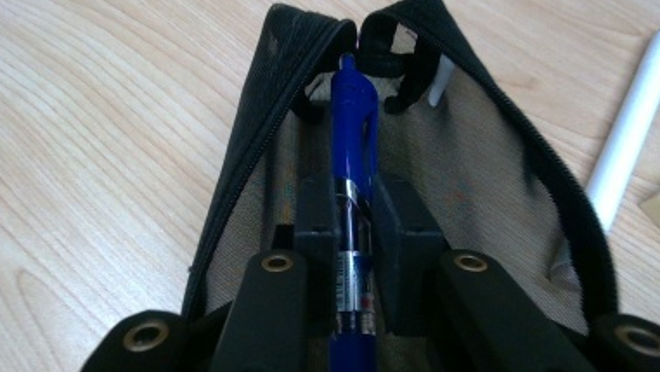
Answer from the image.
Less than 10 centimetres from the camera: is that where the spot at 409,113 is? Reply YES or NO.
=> NO.
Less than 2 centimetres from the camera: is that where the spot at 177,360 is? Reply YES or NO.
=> NO.
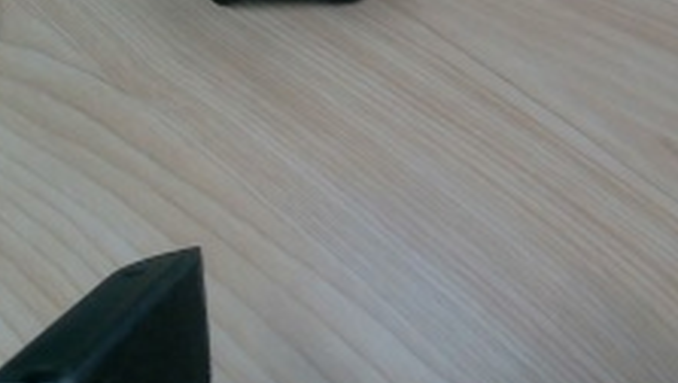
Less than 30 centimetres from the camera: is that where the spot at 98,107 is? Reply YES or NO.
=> YES.
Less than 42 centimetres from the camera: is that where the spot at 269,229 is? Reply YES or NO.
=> YES.
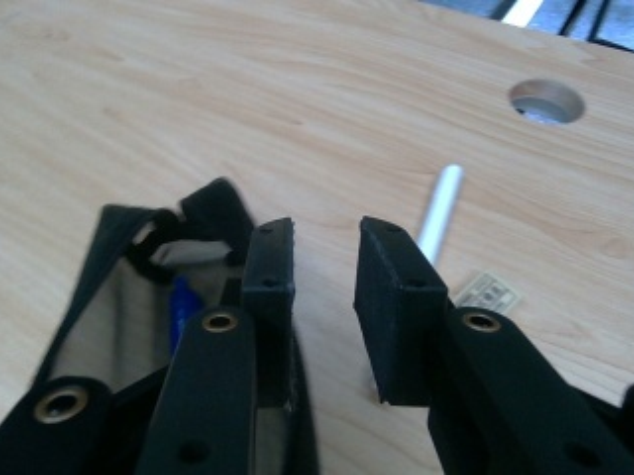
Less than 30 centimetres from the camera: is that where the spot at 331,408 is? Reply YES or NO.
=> YES.
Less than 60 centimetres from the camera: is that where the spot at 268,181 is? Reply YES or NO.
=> YES.
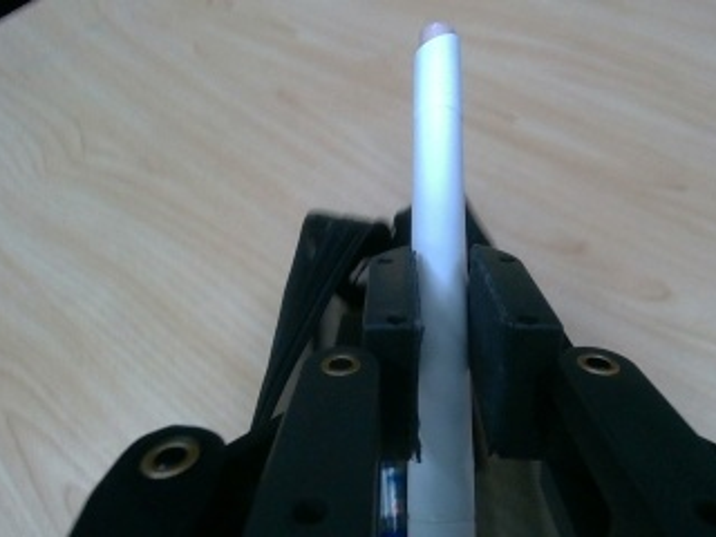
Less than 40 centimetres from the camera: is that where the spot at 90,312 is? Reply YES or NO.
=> YES.
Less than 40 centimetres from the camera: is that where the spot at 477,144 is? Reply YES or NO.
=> YES.
